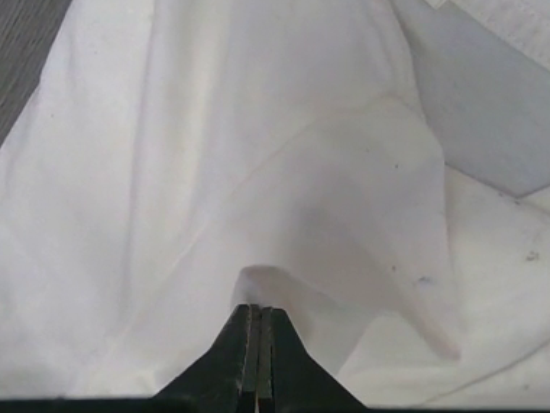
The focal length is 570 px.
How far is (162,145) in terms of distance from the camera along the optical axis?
0.713 feet

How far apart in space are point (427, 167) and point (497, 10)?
1.85 inches

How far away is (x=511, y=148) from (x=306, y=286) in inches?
3.27

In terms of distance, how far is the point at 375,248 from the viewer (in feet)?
0.61

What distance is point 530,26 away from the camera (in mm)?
157

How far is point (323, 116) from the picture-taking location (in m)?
0.19

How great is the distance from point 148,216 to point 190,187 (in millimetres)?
25

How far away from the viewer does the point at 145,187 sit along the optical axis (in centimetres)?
22.5

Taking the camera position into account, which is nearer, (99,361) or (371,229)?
(371,229)

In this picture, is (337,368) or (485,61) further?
(337,368)

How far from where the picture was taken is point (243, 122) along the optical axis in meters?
0.20

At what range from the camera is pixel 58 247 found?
248 mm

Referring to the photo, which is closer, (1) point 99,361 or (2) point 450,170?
(2) point 450,170

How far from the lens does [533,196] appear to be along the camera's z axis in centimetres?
16.8

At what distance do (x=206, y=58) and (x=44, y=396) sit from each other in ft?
0.64

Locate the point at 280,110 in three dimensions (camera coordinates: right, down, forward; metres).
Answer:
(0.002, -0.032, 0.195)

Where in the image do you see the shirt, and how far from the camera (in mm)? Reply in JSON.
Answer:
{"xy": [262, 287], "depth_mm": 216}

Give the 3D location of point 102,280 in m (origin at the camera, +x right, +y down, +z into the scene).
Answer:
(-0.075, 0.032, 0.244)
